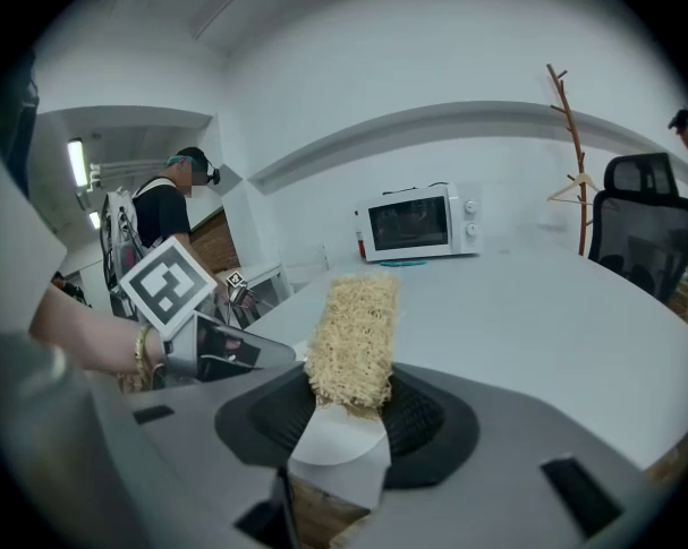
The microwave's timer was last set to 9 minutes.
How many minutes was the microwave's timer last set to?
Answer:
The microwave's timer was last set to 9 minutes.
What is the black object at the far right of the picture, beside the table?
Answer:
It is an office chair with a mesh back and a headrest.
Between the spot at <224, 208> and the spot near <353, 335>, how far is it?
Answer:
Roughly 185cm in a straight line.
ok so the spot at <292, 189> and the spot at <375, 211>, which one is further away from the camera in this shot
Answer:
The spot at <292, 189>, by depth.
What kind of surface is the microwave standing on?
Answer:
It is standing on a smooth white tabletop.
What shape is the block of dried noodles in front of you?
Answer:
A rectangular block
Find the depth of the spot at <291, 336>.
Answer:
The camera is 31cm from the spot at <291, 336>.
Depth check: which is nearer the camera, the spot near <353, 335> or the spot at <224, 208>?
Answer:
The spot near <353, 335> is closer to the camera.
